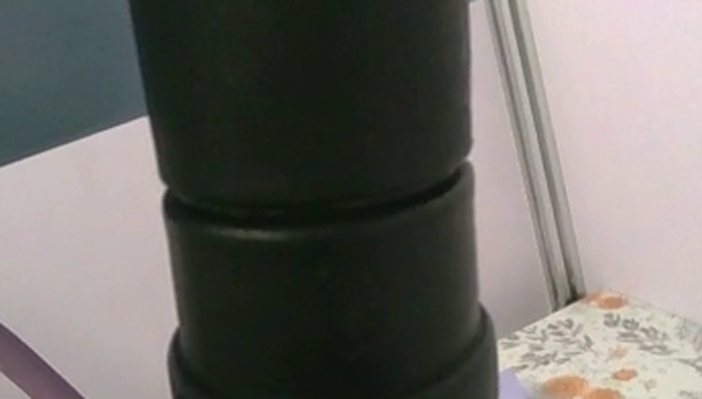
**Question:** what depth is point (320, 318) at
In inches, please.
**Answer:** 2.5 inches

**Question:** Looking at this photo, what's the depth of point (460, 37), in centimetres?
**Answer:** 6.6 centimetres

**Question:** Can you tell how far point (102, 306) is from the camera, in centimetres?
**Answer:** 78.1 centimetres

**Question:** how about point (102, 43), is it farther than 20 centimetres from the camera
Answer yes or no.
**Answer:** No

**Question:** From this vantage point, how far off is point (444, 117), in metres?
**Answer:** 0.065 metres

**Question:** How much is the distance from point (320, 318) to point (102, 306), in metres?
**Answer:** 0.755 metres

